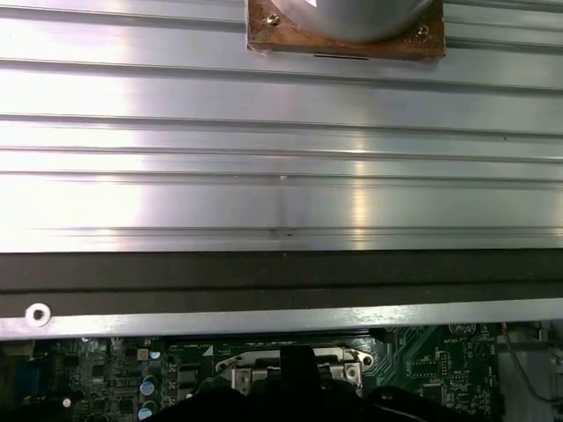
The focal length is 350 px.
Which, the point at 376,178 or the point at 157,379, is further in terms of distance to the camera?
the point at 376,178

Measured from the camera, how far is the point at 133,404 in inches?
8.22

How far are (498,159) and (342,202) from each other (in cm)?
13.9

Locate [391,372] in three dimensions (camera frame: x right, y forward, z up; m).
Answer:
(0.073, 0.231, -0.105)

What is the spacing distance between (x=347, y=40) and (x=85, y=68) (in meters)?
0.195

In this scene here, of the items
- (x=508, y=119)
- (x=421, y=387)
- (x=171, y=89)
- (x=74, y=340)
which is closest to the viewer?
(x=74, y=340)

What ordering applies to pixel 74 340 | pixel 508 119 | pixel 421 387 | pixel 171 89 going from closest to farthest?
pixel 74 340
pixel 421 387
pixel 171 89
pixel 508 119

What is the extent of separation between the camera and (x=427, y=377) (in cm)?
23.3

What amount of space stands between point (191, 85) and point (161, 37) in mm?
43

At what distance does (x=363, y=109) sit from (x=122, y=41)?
0.619 feet

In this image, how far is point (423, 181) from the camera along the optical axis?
27.7 centimetres

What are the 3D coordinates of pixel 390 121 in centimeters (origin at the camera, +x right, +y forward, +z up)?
(8.6, 27.6, 7.4)

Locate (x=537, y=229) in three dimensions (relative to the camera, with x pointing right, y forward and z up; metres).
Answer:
(0.214, 0.287, -0.011)

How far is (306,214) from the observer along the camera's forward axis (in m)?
0.264

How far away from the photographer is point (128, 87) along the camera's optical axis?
25.2cm

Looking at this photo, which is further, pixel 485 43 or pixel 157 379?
pixel 485 43

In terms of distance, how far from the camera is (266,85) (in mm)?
265

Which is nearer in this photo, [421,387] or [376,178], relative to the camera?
[421,387]

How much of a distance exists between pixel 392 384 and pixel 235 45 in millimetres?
269

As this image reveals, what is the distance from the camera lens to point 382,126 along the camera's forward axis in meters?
0.275

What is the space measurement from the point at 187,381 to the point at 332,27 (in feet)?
0.859

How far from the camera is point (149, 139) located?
0.252 meters

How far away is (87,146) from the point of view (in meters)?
0.246
